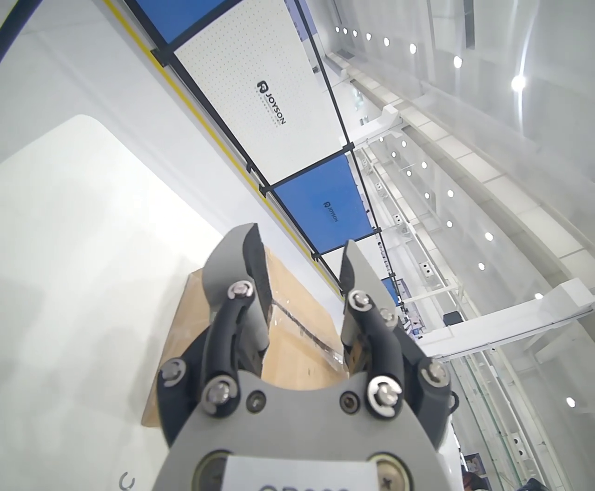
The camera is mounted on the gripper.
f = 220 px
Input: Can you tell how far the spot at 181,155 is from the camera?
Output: 152.5 cm from the camera.
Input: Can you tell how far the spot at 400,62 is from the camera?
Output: 612.5 cm from the camera.
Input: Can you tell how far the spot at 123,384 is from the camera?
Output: 25.5 cm from the camera.
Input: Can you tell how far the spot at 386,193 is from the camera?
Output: 710.4 cm from the camera.
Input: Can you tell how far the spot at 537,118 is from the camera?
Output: 341.2 cm from the camera.
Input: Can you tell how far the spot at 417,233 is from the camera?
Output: 678.5 cm from the camera.
